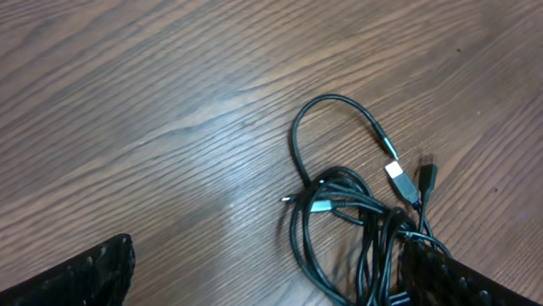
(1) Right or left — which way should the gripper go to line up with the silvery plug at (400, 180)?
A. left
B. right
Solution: B. right
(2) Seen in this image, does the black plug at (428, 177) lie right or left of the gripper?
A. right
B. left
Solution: A. right
